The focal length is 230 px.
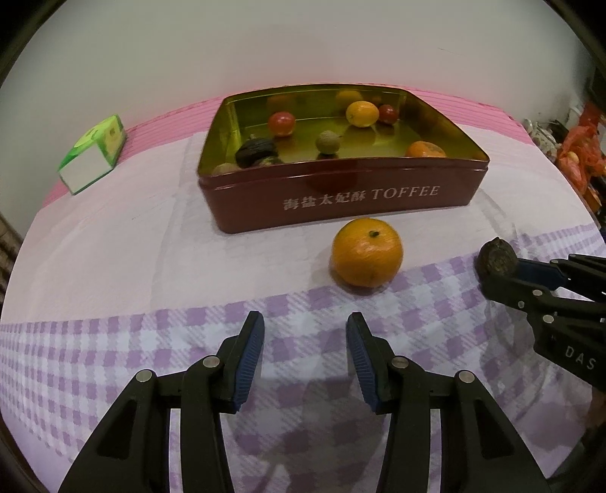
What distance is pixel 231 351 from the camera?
0.084 metres

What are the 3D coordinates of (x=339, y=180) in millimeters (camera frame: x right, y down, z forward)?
(22, -47, 139)

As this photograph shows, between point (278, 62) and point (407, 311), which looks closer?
point (407, 311)

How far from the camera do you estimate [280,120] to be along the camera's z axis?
21.8 centimetres

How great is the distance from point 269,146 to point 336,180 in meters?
0.075

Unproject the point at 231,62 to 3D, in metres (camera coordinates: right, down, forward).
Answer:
(-0.132, -0.349, 0.295)

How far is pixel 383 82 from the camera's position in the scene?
36.6 centimetres

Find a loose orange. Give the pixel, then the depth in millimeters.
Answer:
[366,251], 117 millimeters

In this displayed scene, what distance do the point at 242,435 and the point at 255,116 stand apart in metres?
0.307

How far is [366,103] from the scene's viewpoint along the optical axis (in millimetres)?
226

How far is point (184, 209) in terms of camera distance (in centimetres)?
18.1

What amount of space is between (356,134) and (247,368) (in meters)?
0.259

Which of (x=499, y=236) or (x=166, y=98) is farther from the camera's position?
(x=166, y=98)

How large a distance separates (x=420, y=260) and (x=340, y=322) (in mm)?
72

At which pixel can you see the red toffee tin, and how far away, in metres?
(341, 200), 0.154 metres

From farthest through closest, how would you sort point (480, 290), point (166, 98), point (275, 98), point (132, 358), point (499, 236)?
1. point (166, 98)
2. point (275, 98)
3. point (499, 236)
4. point (480, 290)
5. point (132, 358)

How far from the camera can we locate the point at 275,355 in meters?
0.117

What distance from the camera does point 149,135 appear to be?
29.1cm

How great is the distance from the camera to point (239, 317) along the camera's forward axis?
129 millimetres
